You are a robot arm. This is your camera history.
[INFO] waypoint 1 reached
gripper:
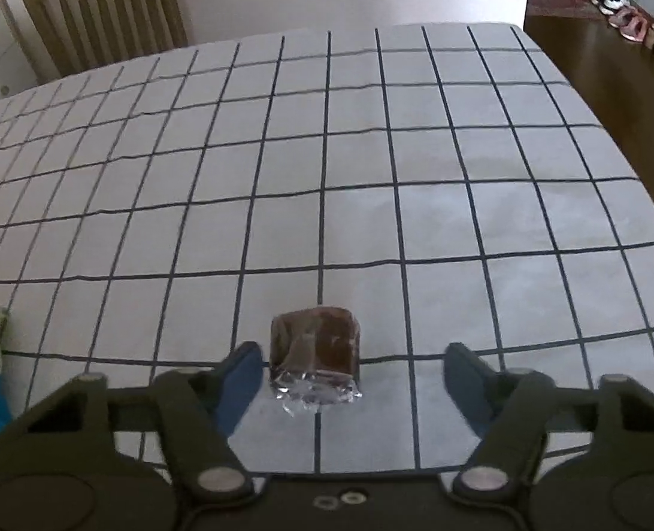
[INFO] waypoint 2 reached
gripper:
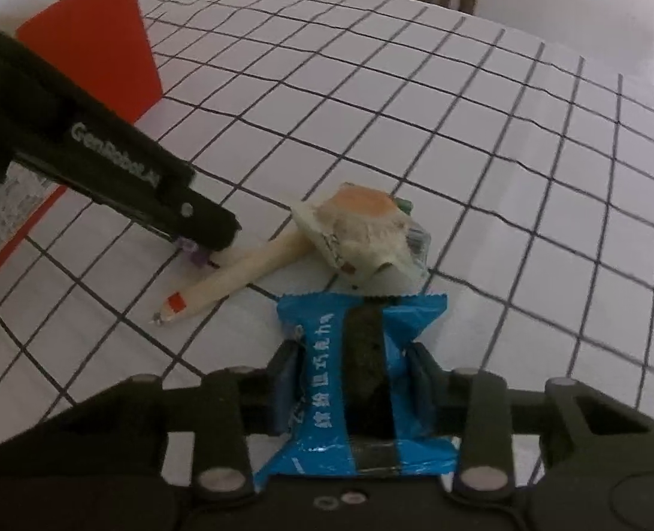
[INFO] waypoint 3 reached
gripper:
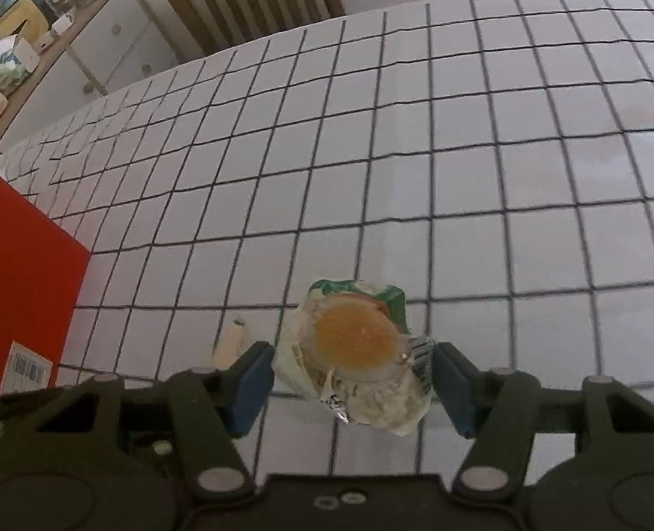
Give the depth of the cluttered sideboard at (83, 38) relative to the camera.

Approximately 73.9 cm.

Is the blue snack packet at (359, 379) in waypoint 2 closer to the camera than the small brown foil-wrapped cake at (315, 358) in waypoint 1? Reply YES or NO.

YES.

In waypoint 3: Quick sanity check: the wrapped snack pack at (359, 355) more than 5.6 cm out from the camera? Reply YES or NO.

YES.

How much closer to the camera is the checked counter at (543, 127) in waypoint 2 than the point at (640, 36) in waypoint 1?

124.3 cm.

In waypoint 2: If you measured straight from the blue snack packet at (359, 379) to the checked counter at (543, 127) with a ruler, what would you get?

Approximately 21.9 cm.

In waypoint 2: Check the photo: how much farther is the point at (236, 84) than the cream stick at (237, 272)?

Approximately 9.6 cm.

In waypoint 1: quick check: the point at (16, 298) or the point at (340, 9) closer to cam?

The point at (16, 298).

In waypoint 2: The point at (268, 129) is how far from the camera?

Approximately 25.6 cm.

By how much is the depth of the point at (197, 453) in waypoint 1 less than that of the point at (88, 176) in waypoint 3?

31.4 cm.

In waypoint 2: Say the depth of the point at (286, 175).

Approximately 23.2 cm.

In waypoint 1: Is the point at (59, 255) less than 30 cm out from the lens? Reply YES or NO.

YES.

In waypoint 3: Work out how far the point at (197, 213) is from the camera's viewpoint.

Approximately 28.6 cm.

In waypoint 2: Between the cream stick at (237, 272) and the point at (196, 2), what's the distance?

Approximately 34.2 cm.

